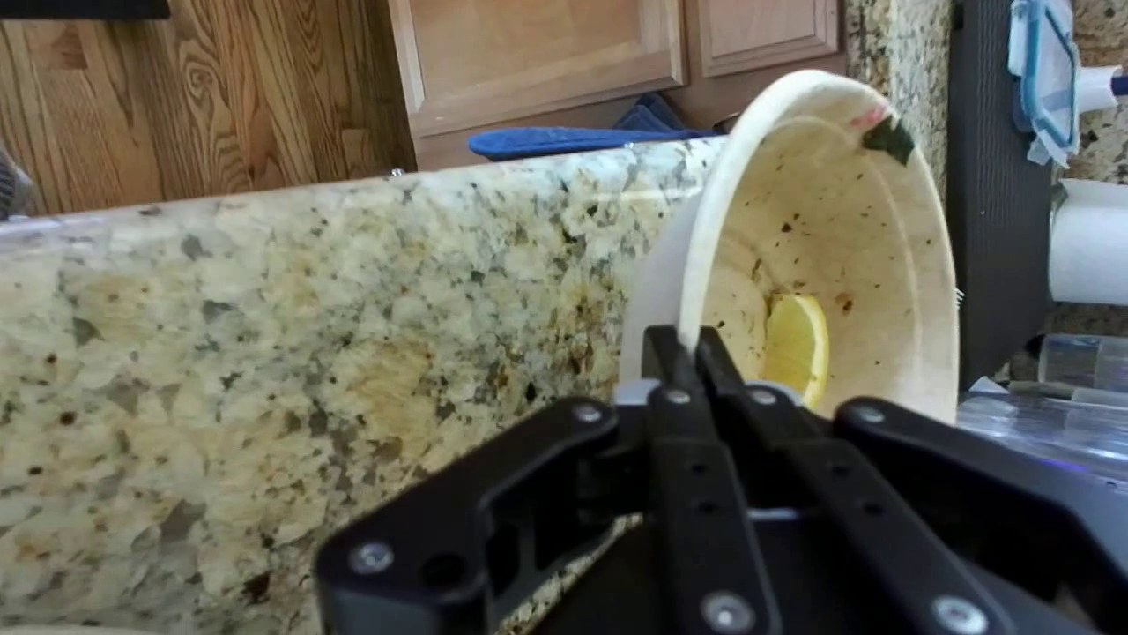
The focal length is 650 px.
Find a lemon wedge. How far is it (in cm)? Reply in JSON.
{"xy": [797, 340], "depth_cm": 25.7}
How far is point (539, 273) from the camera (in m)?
0.29
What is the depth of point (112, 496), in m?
0.19
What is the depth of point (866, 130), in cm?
22.3
